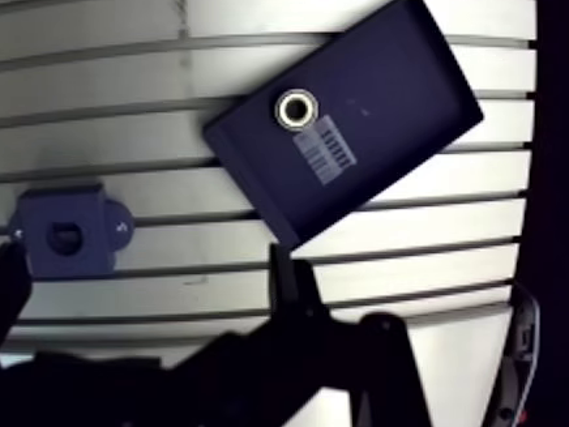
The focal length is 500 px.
(1) Not the length, the width: how wide is the metal bearing at <296, 107>? Answer in a sentence.
Solution: To fit around the metal bearing at <296, 107>, the fingers should spread 0.035 m.
(2) How wide is the white label at <320, 142>, for grasping purposes? Tell me briefly.
Solution: For the white label at <320, 142>, the width is 0.037 m.
(3) Depth reading at the dark tray at <381, 77>? Tell me briefly.
Solution: The depth at the dark tray at <381, 77> is 0.401 m.
